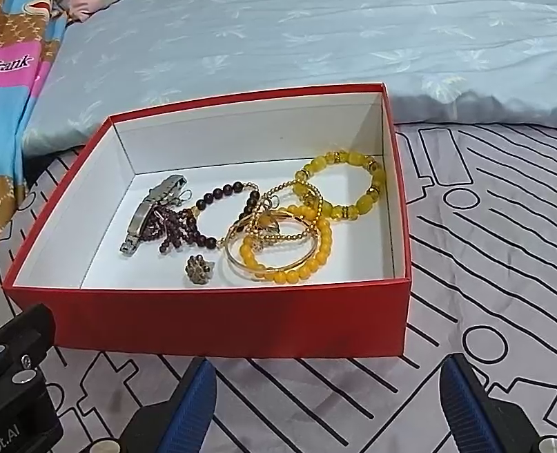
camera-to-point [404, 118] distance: 35.4 centimeters.
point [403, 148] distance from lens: 33.8 centimeters.
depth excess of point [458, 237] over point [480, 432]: 18.6 centimeters.
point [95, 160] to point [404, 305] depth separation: 14.0 centimeters.
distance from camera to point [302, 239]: 28.5 centimeters.
